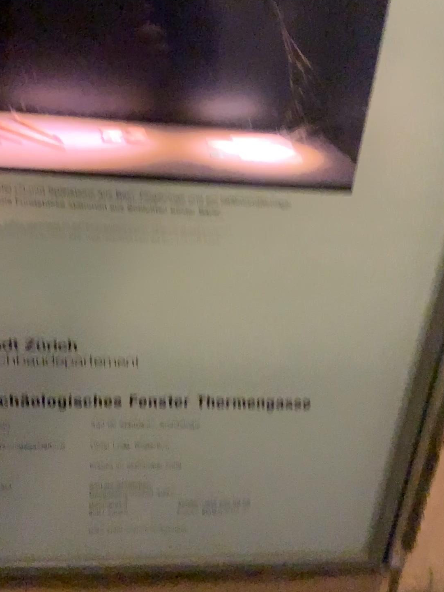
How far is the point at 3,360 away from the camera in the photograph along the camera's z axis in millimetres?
594

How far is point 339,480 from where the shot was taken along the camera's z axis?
696 millimetres

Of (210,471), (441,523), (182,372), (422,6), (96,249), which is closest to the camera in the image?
(422,6)

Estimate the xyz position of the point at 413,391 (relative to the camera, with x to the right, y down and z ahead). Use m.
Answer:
(0.19, 0.09, 0.64)

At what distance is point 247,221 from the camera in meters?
0.56

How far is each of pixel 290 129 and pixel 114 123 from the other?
0.20m

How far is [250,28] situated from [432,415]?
45 centimetres

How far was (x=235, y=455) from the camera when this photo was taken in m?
0.67

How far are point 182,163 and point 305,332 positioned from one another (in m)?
0.19

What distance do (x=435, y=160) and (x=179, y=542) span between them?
468 mm

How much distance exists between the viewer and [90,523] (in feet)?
2.27

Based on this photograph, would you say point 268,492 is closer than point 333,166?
No

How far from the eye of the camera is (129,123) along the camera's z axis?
72cm

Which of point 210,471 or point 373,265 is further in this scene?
point 210,471

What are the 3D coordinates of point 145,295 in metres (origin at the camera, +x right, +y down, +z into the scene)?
(-0.07, 0.00, 0.57)

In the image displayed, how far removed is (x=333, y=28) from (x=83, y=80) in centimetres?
27

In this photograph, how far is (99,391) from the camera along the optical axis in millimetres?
614

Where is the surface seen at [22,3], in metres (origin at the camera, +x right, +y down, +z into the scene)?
(-0.21, -0.30, 0.67)

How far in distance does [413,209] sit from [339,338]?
138mm

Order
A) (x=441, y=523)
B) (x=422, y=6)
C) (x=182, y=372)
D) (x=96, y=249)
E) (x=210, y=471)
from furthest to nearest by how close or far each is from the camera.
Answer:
(x=441, y=523) > (x=210, y=471) > (x=182, y=372) > (x=96, y=249) > (x=422, y=6)

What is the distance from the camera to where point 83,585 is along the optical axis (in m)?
0.74

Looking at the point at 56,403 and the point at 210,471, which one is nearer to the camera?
the point at 56,403

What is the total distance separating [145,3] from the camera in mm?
678
